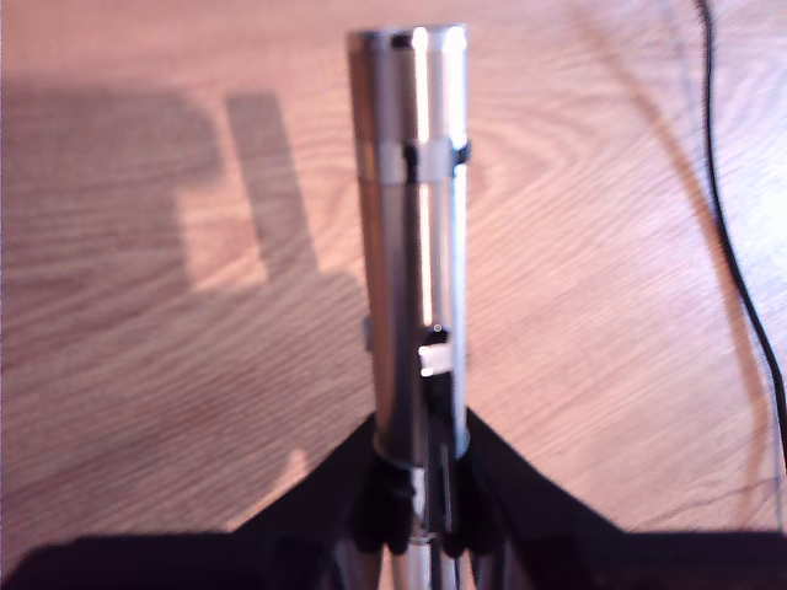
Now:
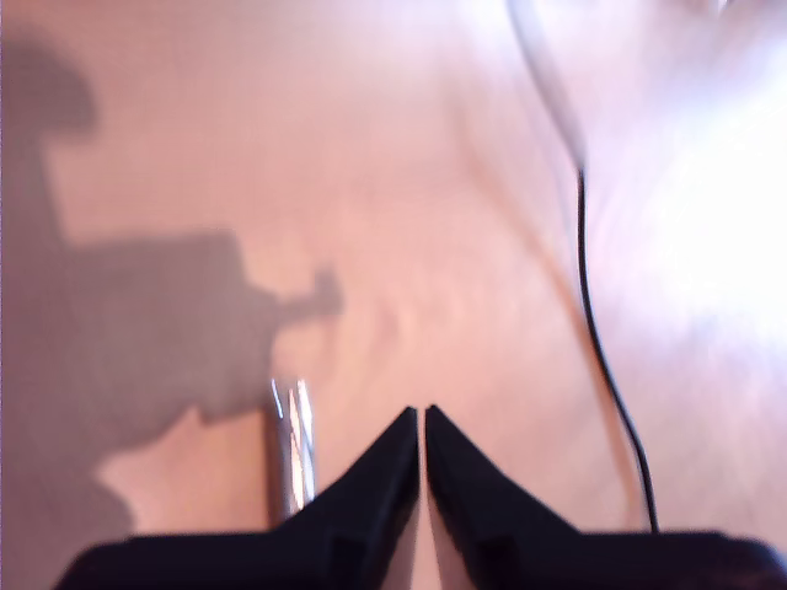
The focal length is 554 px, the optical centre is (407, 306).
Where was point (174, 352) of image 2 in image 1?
[200, 120]
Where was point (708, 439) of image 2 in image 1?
out of view
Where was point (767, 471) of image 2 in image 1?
out of view
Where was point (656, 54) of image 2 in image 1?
out of view
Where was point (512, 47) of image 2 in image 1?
out of view
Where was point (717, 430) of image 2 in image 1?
out of view
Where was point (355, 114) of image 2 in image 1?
out of view
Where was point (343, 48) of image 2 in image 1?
out of view
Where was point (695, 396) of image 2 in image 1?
out of view
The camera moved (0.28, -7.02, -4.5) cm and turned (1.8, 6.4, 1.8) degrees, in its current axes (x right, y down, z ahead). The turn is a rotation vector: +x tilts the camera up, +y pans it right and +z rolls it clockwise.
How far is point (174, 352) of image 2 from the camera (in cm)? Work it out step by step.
In image 1: (200, 120)
Lens distortion: small
Without the rotation = (200, 120) rotated by (-1.8, -6.4, -1.8) degrees = (123, 138)
Parallax in y = 138 - 352 = -214 px
Pixels from centre = 138 - 306 = -168 px
Depth = (focal length · move down - pixels from centre · move ahead) / parallax = (554 · (-7.02) - (-168) · (-4.5)) / (-214) = (-3889.08 - 756) / (-214) = -4645.08 / (-214) = 21.7 cm
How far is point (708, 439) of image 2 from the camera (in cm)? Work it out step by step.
In image 1: out of view, so can't triangulate
Estimated depth ≈ 37.1 cm
